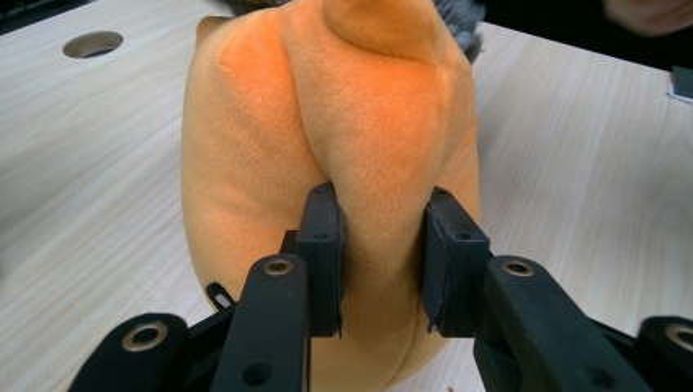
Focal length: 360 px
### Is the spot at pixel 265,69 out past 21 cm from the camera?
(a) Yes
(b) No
(b) No

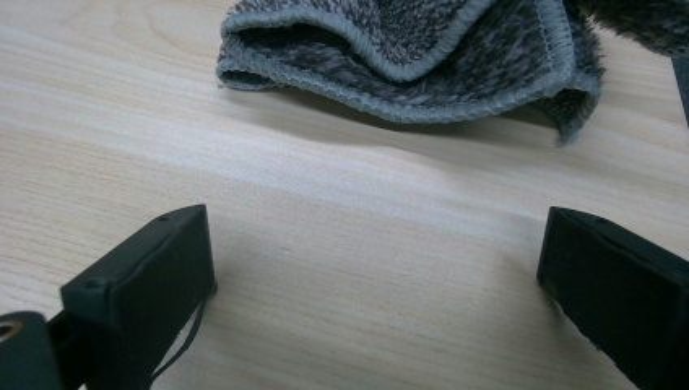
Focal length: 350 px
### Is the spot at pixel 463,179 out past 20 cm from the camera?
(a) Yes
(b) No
(b) No

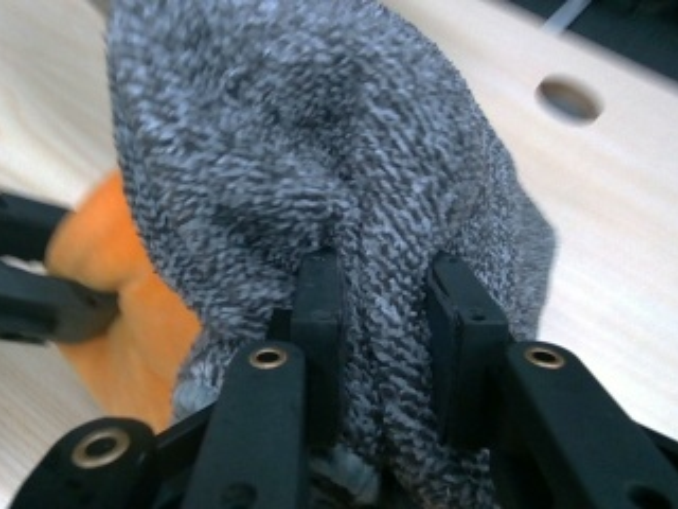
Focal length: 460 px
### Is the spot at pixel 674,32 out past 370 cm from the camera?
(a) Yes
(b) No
(b) No

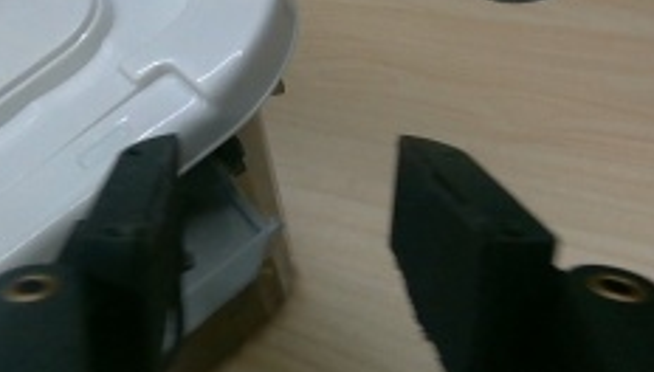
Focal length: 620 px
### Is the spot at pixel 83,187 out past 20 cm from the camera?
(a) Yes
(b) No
(b) No

